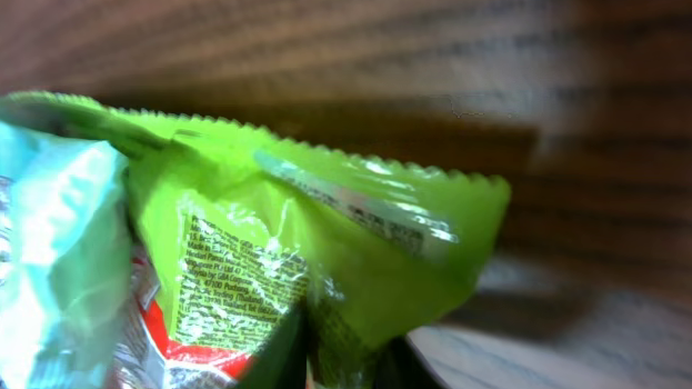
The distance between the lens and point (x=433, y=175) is 0.07 meters.
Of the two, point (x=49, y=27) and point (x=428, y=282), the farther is point (x=49, y=27).
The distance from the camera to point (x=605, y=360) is 0.08 meters.
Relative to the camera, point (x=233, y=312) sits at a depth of 0.09 meters.
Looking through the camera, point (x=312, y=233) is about 0.08 meters away.
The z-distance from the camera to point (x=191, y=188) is 0.09 meters.
